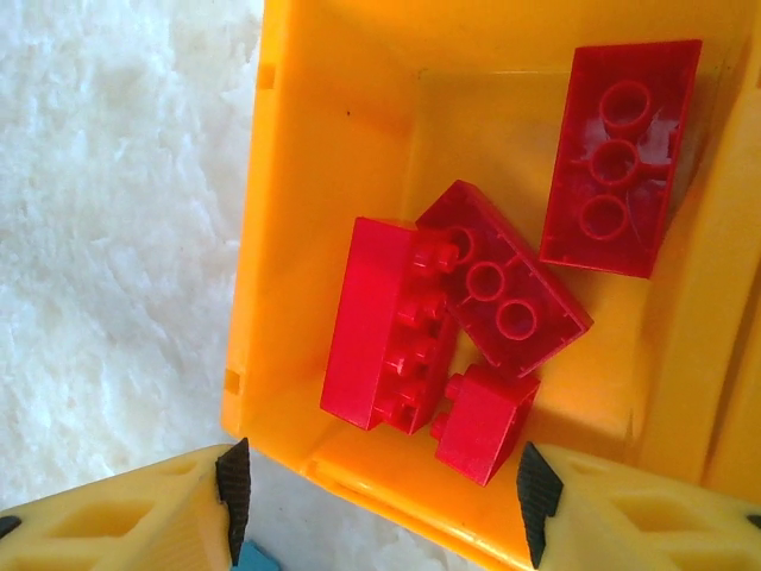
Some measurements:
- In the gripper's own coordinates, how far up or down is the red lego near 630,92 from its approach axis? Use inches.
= up 2.6
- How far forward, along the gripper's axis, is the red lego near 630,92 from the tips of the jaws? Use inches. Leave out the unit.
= 2.8
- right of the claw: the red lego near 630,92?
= Yep.
